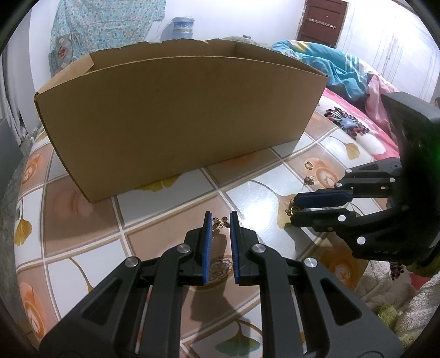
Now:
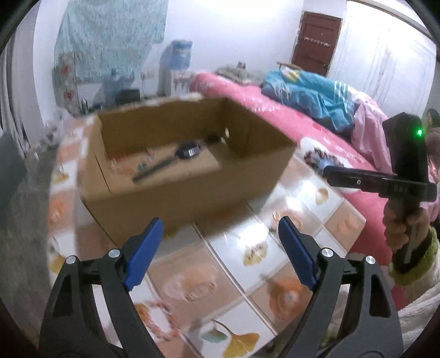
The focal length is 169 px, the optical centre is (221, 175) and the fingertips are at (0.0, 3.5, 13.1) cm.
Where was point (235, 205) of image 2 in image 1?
[256, 148]
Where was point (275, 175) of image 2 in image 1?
[305, 113]
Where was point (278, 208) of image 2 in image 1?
[309, 157]
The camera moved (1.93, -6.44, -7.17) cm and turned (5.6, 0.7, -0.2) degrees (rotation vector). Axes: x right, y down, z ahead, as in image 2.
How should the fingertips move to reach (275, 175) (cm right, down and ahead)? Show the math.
Match in image 1: (305, 113)
Lens distortion: too large to triangulate
Depth ~ 28.0 cm
Right of the camera ~ 9.3 cm
Down from the camera ~ 0.1 cm
Offset = (right, down, depth) - fingertips = (9.3, 0.1, 28.0) - (0.0, 3.5, 13.1) = (9.3, -3.4, 14.9) cm
Between the fingers? no
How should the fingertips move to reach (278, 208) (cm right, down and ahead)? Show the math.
Match in image 1: (309, 157)
Lens distortion: too large to triangulate
Depth ~ 29.5 cm
Right of the camera ~ 10.4 cm
Down from the camera ~ 6.0 cm
Offset = (right, down, depth) - fingertips = (10.4, 6.0, 29.5) - (0.0, 3.5, 13.1) = (10.4, 2.5, 16.4) cm
Between the fingers? no
